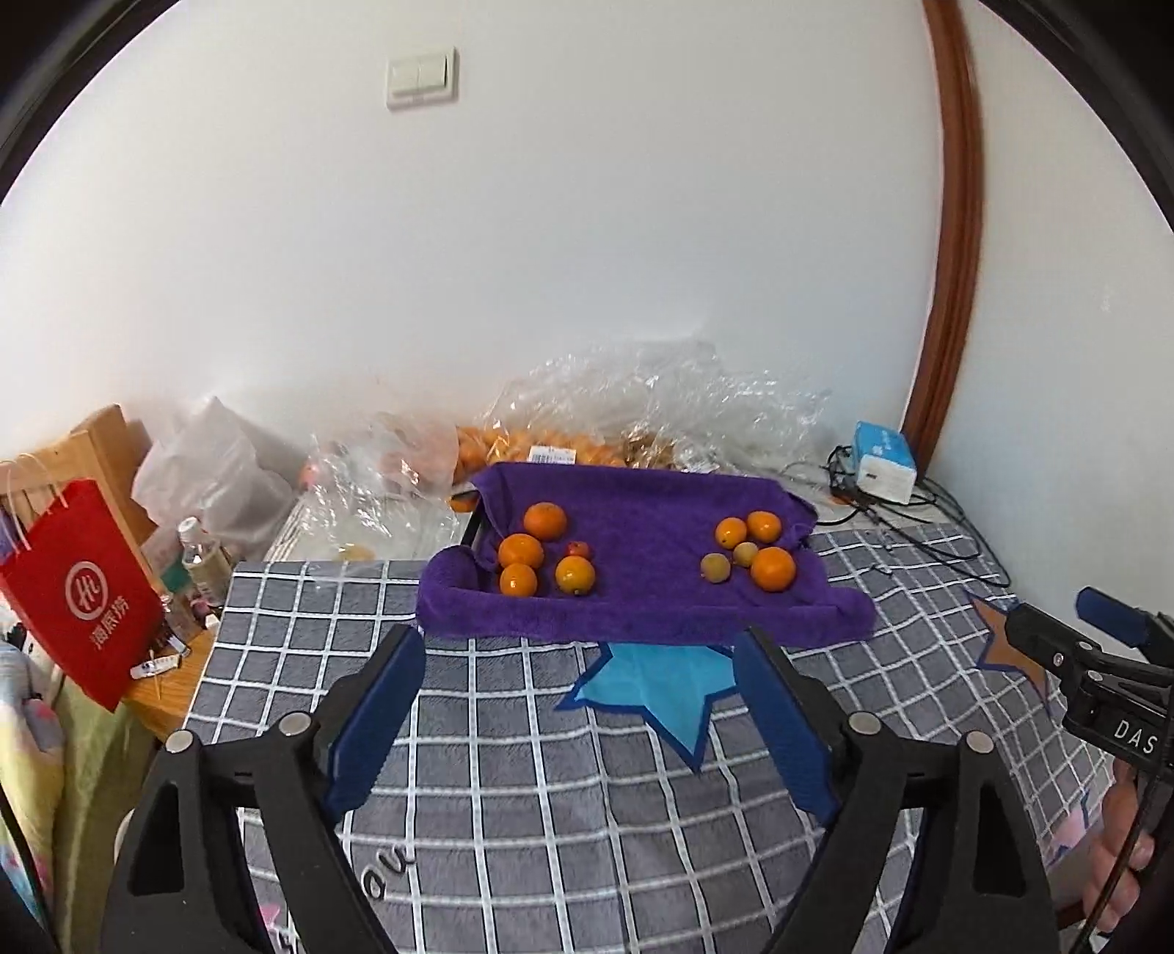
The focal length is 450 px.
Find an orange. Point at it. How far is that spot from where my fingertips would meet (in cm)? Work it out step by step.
Where the fingertips would meet: at (578, 627), depth ≈ 13.1 cm
Orange: at (519, 548), depth ≈ 39.2 cm
Forward = object depth - fingertip depth = 39.2 - 13.1 = 26.1 cm
Right of the fingertips ≈ -5.2 cm
Down from the fingertips ≈ -0.1 cm
Distance = sqrt(forward^2 + right^2 + down^2) = sqrt(26.1^2 + (-5.2)^2 + (-0.1)^2) = 26.6 cm
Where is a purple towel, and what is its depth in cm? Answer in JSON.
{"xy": [646, 525], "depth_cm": 47.0}
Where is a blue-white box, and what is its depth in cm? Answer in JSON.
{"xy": [886, 472], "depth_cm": 51.8}
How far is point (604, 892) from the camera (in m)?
0.189
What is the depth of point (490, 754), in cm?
26.7
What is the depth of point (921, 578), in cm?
40.2
